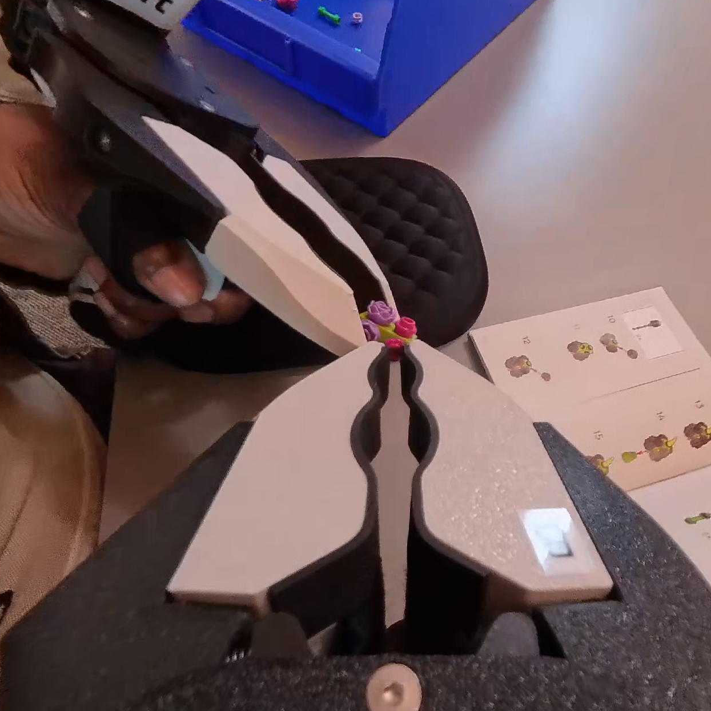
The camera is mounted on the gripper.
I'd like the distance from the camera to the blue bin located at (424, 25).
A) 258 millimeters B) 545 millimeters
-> A)
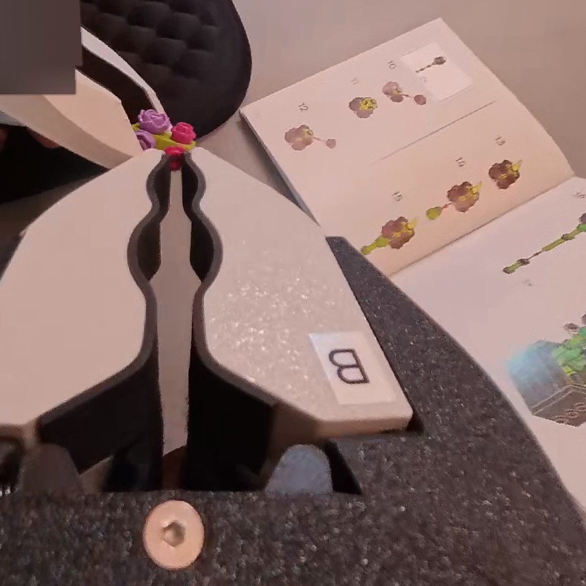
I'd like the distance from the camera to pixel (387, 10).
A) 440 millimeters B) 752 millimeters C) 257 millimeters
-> C)
